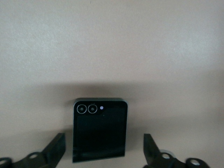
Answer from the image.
- the small near-square black phone at column 99, row 131 distance along gripper axis: 0.3 in.
